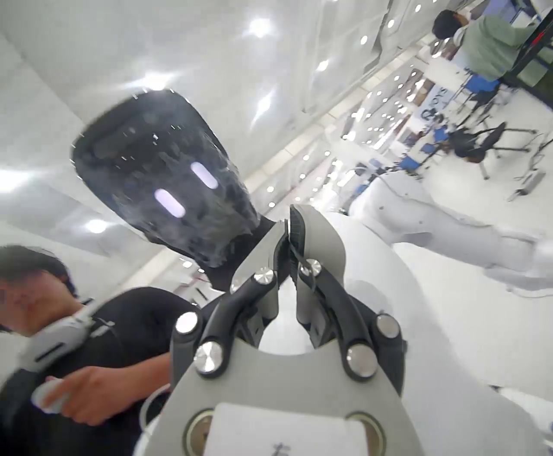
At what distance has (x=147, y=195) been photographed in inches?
9.03

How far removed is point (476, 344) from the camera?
1196 mm

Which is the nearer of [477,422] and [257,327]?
[257,327]

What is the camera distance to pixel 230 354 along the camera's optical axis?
5.8cm

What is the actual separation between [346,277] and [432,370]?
0.495 ft

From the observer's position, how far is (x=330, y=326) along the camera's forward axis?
0.235ft

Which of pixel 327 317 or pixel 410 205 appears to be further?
pixel 410 205

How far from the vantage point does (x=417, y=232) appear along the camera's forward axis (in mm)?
365

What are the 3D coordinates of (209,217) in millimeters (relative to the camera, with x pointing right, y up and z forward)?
(-90, 0, 256)

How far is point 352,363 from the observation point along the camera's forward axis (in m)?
0.054

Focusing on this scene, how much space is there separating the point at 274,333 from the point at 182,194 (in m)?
0.189

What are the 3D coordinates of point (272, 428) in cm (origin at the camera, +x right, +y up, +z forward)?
(-0.2, -4.8, 4.4)

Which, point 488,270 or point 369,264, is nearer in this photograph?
point 369,264

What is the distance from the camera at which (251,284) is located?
0.266ft

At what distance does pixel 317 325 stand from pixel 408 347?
0.208m

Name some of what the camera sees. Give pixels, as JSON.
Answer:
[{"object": "zip tie", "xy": [298, 257]}]

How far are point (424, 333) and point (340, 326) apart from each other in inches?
9.72

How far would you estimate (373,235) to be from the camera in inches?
11.38
